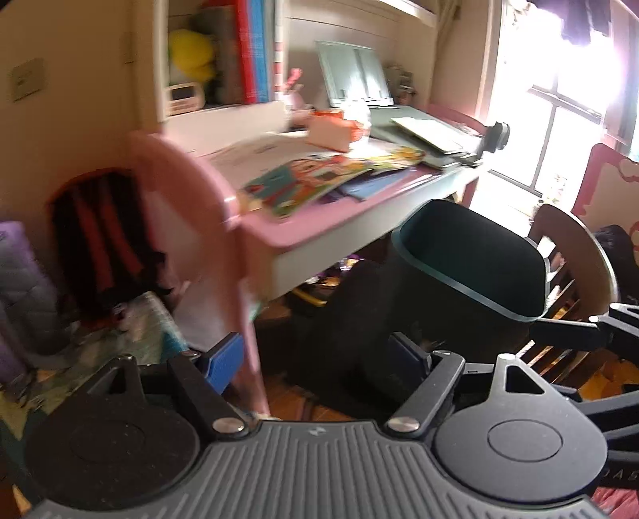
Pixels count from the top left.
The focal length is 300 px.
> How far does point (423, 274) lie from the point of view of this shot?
31.0 centimetres
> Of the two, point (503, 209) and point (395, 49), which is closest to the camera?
point (395, 49)
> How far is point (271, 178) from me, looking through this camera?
42.7 centimetres
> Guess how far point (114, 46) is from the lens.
42.6 centimetres
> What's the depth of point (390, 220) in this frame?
50.3 centimetres
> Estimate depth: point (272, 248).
33.5 centimetres
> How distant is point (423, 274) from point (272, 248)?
16.9 centimetres
